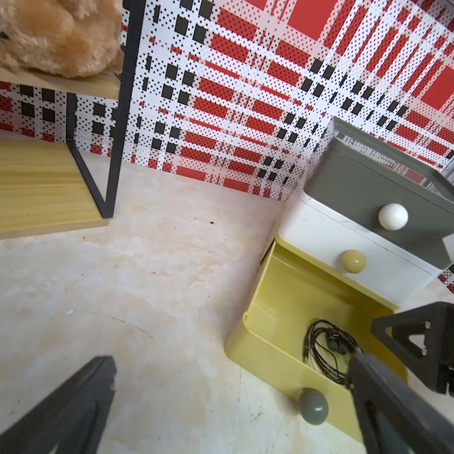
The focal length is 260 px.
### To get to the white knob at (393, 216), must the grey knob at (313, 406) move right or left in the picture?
right

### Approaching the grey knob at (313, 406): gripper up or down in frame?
down

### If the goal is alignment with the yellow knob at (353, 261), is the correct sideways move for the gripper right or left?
right

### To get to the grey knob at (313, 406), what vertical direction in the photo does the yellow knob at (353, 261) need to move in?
down

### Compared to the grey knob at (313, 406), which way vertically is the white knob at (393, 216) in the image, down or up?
up

